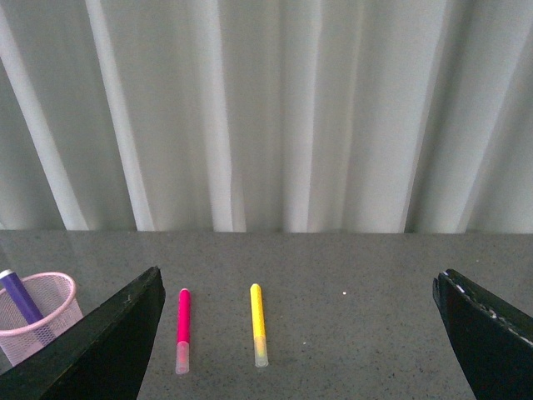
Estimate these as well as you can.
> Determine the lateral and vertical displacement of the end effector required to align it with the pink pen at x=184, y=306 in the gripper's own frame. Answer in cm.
left by 12 cm, then down by 29 cm
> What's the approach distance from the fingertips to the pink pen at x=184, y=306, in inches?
10 in
